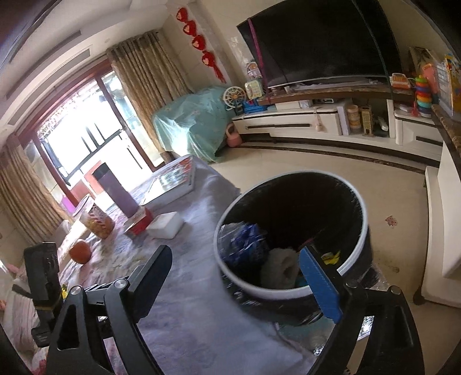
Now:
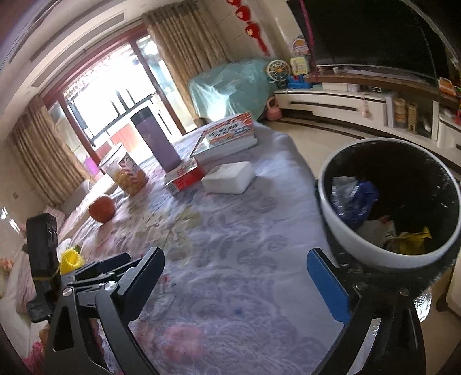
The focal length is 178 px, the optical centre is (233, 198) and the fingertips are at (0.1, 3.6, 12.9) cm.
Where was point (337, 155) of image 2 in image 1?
[242, 199]
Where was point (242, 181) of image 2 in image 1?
[170, 229]
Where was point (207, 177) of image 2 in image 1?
[150, 226]
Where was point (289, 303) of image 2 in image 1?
[192, 319]
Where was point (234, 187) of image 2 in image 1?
[166, 235]
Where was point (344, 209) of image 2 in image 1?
[226, 253]
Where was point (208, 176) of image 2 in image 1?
[150, 225]
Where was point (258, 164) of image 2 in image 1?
[189, 210]
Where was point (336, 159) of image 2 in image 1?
[240, 203]
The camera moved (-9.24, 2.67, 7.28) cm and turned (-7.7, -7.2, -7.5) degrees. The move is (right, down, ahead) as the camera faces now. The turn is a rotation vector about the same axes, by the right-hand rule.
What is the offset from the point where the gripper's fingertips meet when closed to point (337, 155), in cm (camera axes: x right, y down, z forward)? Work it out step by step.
Match in image 1: (242, 199)
Lens distortion: too large to triangulate
Depth ≈ 21.0 cm
Right of the camera ≈ 14.3 cm
Down from the camera ≈ -5.8 cm
From the fingertips = (right, down, depth) - fingertips = (14.3, -5.8, 21.0) - (0.1, 3.6, 12.9) = (14.2, -9.4, 8.1) cm
Between the fingers? no
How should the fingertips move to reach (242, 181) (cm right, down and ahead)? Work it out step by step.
Match in image 1: (170, 229)
Lens distortion: too large to triangulate
Depth ≈ 25.8 cm
Right of the camera = (x - centre x) * depth / focal length = (242 - 233) * 25.8 / 178 = 1.3 cm
Down from the camera = (y - centre y) * depth / focal length = (181 - 198) * 25.8 / 178 = -2.5 cm
From the fingertips = (right, down, depth) - fingertips = (1.3, -2.5, 25.8) - (0.1, 3.6, 12.9) = (1.2, -6.1, 12.9) cm
Between the fingers? no
